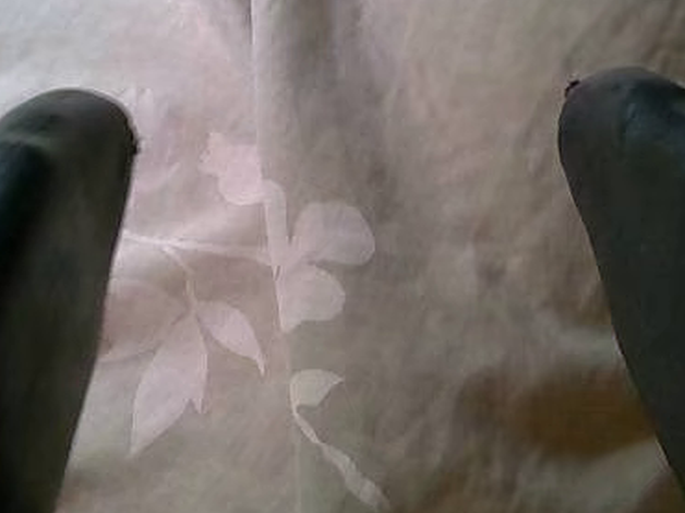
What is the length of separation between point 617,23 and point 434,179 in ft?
0.237

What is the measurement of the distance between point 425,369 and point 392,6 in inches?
4.47

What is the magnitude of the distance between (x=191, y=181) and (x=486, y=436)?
10.7 cm

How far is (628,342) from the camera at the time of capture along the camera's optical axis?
0.085 m

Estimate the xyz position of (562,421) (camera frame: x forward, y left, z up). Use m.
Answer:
(0.176, -0.051, -0.038)

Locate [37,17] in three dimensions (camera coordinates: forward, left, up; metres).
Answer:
(0.258, 0.109, 0.085)

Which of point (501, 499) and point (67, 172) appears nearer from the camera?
point (67, 172)

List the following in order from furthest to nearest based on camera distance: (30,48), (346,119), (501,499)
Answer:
(30,48), (346,119), (501,499)

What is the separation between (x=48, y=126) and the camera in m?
0.075

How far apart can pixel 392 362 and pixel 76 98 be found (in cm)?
10.6

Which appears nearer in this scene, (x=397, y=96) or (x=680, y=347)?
(x=680, y=347)

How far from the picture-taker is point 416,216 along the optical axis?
190 mm

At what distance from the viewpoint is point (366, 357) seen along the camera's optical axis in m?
0.174

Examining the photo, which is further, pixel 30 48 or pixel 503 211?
pixel 30 48

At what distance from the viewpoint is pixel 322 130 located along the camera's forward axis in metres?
0.205

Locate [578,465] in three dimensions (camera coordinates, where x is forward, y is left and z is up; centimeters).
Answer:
(17.6, -5.4, -4.8)

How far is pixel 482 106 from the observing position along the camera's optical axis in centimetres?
20.2

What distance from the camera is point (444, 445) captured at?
0.552 ft

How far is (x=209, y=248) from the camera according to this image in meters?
0.203

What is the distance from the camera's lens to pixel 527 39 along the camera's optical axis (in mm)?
208

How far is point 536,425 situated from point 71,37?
19.5 centimetres

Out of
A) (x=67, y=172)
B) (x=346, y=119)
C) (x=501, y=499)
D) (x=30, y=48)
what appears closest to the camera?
(x=67, y=172)

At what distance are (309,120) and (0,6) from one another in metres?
0.141
